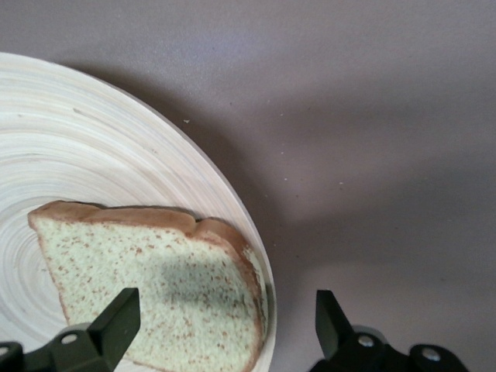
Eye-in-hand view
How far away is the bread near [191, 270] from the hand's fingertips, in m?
0.025 meters
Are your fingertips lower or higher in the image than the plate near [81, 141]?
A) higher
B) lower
B)
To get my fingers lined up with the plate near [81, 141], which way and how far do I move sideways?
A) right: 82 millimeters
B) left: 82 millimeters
B)
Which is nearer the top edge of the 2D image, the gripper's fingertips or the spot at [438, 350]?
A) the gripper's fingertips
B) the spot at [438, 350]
A)
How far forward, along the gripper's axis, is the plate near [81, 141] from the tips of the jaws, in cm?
1.2 centimeters
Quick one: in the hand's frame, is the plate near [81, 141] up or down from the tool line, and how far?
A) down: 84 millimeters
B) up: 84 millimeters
B)
